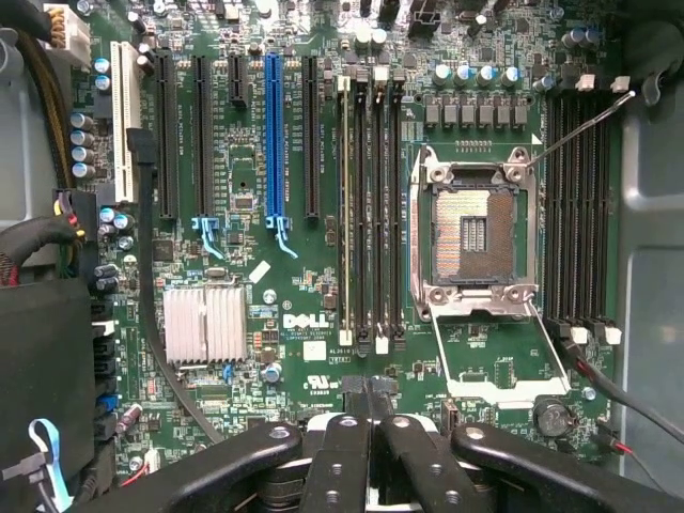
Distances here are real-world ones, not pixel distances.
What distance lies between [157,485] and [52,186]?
216 mm

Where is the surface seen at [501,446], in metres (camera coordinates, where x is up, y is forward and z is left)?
(-0.042, 0.095, -0.036)

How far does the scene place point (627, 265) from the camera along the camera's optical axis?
25.0 cm

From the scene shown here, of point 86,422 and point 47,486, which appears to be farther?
point 86,422

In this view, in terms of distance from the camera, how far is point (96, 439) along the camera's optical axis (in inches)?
9.21

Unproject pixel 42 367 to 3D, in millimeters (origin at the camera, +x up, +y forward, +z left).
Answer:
(-46, 182, 131)

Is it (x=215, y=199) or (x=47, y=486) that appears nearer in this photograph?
(x=47, y=486)

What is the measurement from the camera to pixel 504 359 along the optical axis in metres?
0.258

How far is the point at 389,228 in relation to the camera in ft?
0.811

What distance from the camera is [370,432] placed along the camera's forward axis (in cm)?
10.6

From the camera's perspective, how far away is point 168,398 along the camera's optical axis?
0.822ft

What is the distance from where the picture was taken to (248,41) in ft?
0.789

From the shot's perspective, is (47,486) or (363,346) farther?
(363,346)

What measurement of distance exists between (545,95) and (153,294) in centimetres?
26.0

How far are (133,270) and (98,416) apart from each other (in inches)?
3.30

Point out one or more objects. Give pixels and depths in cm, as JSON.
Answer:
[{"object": "motherboard", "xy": [321, 267], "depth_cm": 24.9}]

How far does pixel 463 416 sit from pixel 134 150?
0.799ft

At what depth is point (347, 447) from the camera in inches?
3.74
